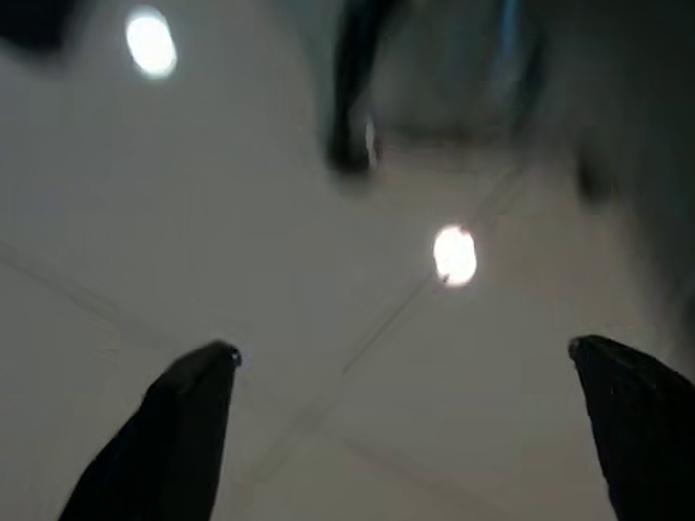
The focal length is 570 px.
**From this vantage point, how far off is the spot at [428, 439]? Answer in millimetres.**
approx. 835 mm

**The spot at [653, 463] is how far from the camera? Answer in millimetres.**
approx. 82 mm

**Give me the depth of the spot at [393, 342]. Answer in millimetres.**
approx. 770 mm

**Between the spot at [453, 218] and the spot at [615, 464], what's closest to the camera?**
the spot at [615, 464]

**Distance of the spot at [492, 201] from the lens? Answer in millimetres.**
approx. 656 mm

**how far away is the spot at [392, 328] from the spot at [393, 342]
Answer in millimetres.**
approx. 22 mm

**From this vantage point, how far off is the spot at [392, 328]? Answer in millimetres.**
approx. 761 mm

